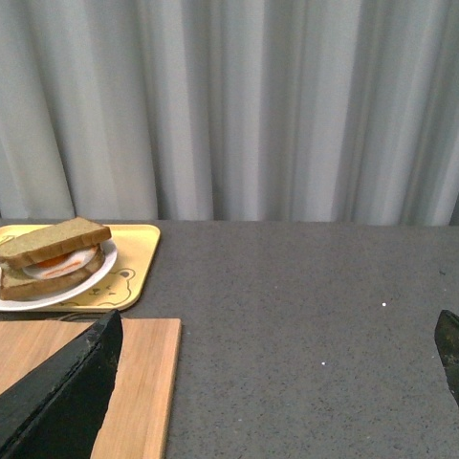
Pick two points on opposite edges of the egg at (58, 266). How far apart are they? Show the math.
Physical size ≈ 8.8 cm
Opposite edges: (29, 276), (94, 255)
Size in the image = √((94 − 29)² + (276 − 255)²) = 68 px
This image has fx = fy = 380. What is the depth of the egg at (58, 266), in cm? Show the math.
Distance = focal length × physical size ÷ size in the image = 380 × 8.8 ÷ 68 = 49.2 cm
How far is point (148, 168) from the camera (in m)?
0.723
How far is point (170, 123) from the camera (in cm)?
67.4
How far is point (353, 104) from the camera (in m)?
0.650
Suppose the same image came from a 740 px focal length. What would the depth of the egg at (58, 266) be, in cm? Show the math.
Distance = focal length × physical size ÷ size in the image = 740 × 8.8 ÷ 68 = 95.8 cm
